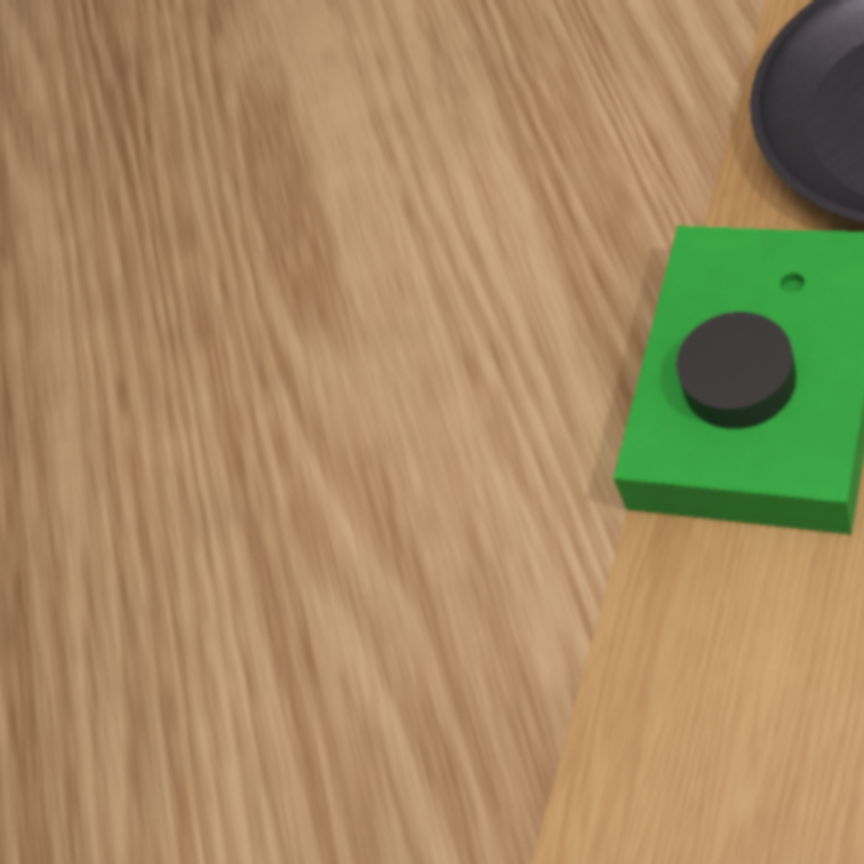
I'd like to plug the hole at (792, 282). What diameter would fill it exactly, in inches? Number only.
0.4
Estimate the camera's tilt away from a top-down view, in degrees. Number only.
37
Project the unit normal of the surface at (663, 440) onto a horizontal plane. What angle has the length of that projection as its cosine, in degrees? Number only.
90
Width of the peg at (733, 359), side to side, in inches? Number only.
1.7
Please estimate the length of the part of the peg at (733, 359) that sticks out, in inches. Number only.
0.6
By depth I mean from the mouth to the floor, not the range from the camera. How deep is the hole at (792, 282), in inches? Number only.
0.2
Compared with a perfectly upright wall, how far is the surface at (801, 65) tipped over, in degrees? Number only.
58
